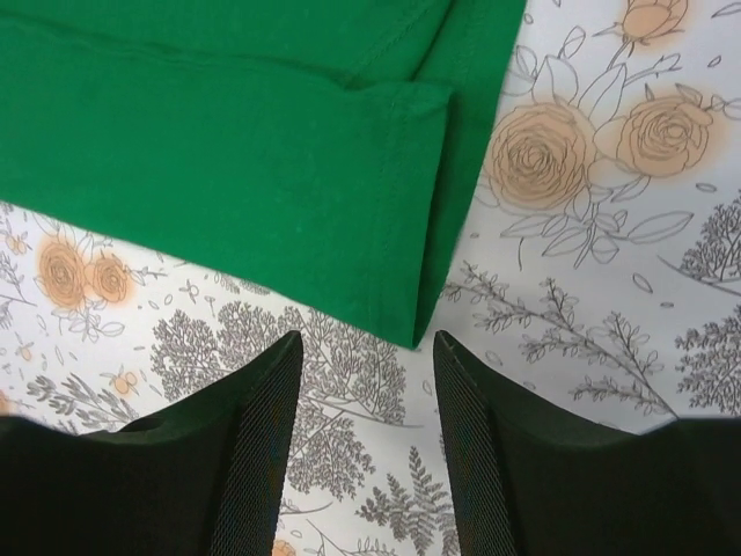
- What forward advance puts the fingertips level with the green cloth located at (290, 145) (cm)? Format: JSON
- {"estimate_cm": 9.1}
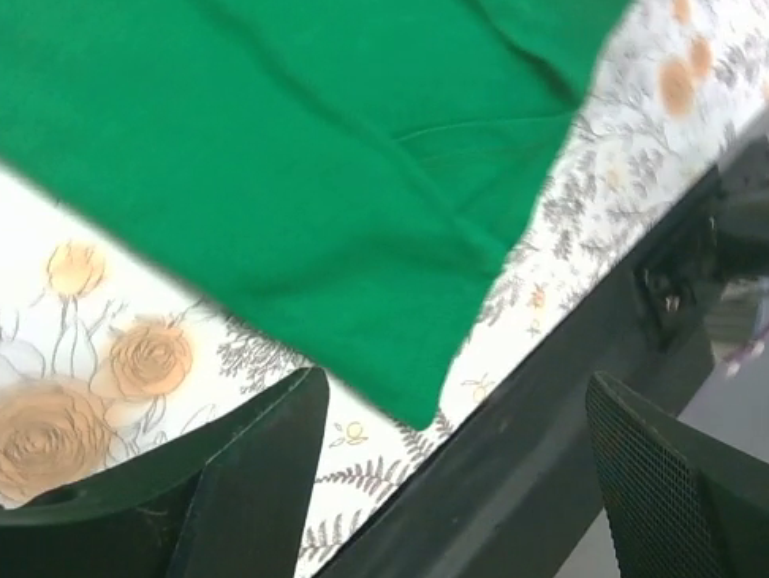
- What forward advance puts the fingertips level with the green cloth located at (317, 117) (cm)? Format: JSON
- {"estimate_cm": 13.8}
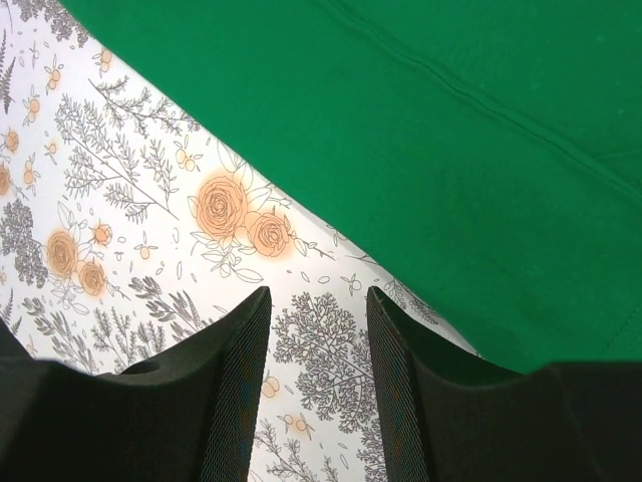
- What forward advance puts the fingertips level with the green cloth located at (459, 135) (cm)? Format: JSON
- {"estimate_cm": 7.8}
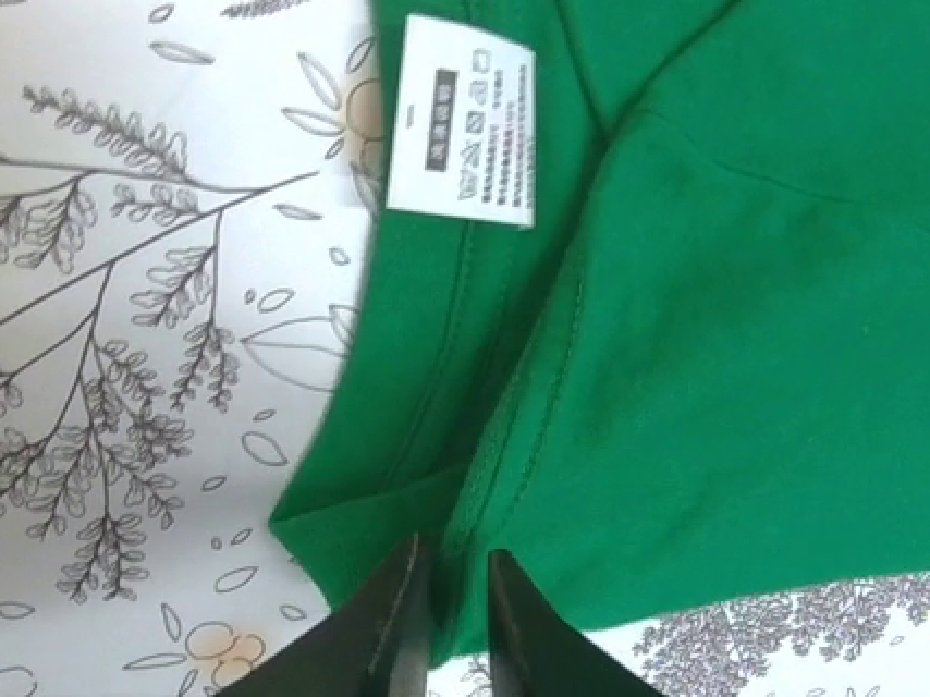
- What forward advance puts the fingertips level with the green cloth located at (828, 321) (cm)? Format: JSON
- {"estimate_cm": 5.9}
